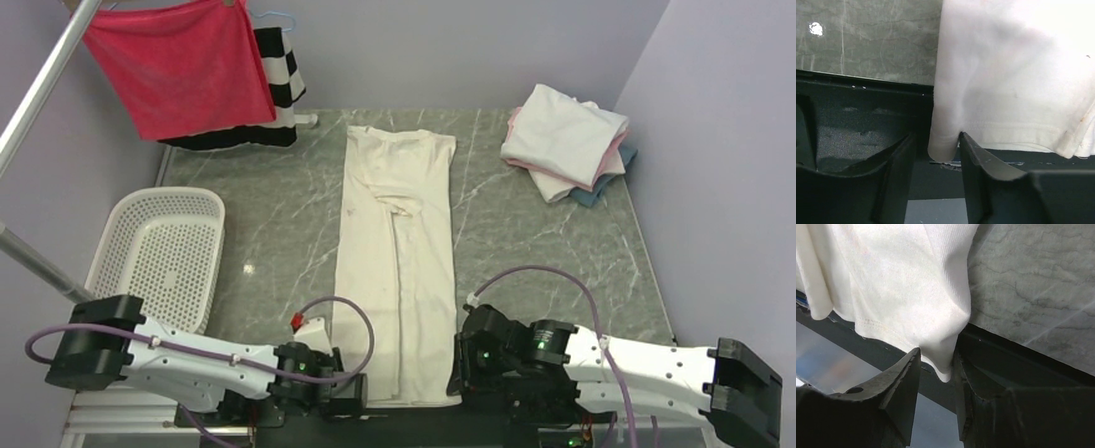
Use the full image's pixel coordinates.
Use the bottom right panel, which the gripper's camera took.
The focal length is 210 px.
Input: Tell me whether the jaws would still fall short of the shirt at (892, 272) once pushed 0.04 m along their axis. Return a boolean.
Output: False
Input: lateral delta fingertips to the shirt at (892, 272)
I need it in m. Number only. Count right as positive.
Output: -0.025
